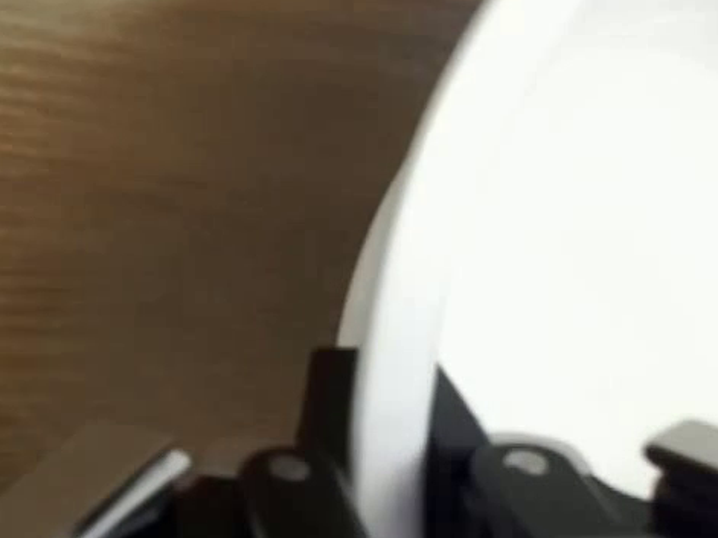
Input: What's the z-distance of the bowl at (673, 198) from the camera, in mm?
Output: The camera is 224 mm from the bowl at (673, 198).
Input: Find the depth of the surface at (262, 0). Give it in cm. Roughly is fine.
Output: The camera is 22 cm from the surface at (262, 0).
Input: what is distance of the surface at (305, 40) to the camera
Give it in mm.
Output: Close to 227 mm.
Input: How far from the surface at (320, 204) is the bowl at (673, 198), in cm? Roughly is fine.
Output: Roughly 7 cm.
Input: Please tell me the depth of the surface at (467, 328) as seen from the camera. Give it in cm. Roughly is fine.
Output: The surface at (467, 328) sits about 21 cm away.
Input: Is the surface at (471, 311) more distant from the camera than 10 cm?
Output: yes
